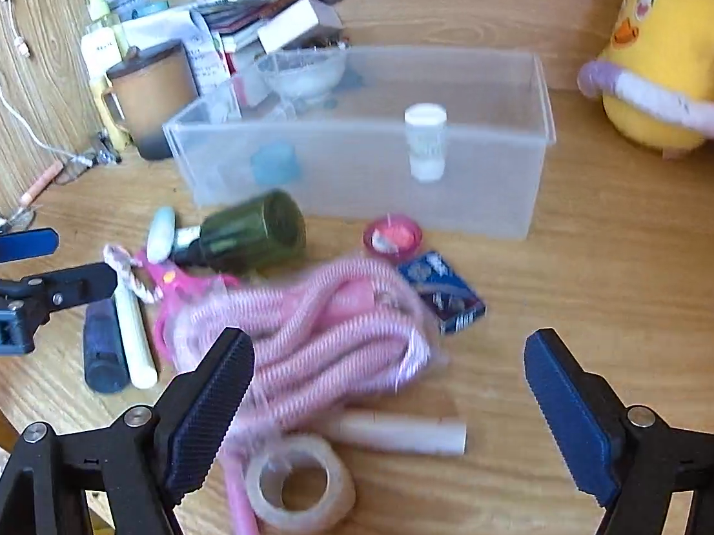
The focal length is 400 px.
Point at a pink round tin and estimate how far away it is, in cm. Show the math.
Position in the image: (392, 237)
Endpoints: (367, 227), (420, 248)
Span in pixels = sqrt((420 - 367)^2 + (248 - 227)^2) = 57 px
Real span ≈ 3.5 cm
Depth = focal length * real span / span in pixels = 400 * 3.5 / 57 = 24.6 cm
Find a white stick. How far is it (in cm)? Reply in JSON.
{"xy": [401, 433], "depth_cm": 14.4}
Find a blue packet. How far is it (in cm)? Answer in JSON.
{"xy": [447, 301], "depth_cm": 20.2}
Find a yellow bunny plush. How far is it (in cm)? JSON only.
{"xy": [673, 55], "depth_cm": 22.3}
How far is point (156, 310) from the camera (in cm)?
22.1
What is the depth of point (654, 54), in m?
0.23
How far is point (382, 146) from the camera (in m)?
0.22
